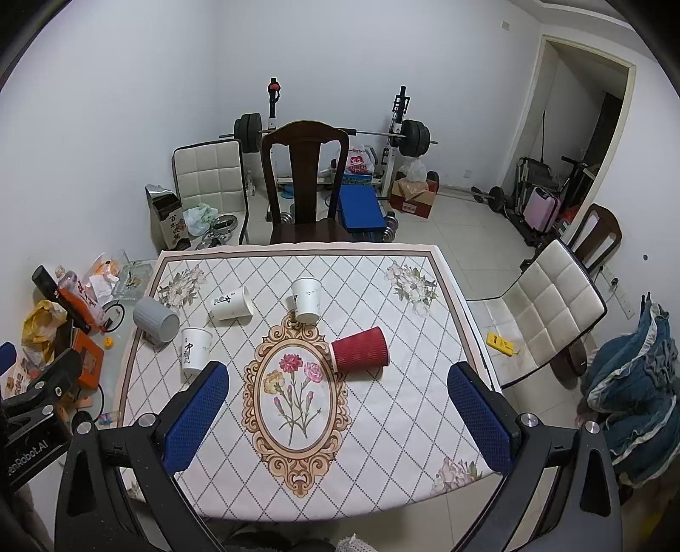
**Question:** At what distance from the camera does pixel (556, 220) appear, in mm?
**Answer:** 2004mm

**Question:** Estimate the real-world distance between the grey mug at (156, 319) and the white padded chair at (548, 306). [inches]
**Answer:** 52.9in

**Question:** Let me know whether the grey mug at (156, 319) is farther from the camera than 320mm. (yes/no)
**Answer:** yes

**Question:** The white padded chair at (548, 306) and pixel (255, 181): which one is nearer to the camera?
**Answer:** the white padded chair at (548, 306)

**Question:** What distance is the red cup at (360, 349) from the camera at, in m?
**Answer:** 0.499m

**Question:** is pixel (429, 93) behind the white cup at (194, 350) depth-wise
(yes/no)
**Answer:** yes

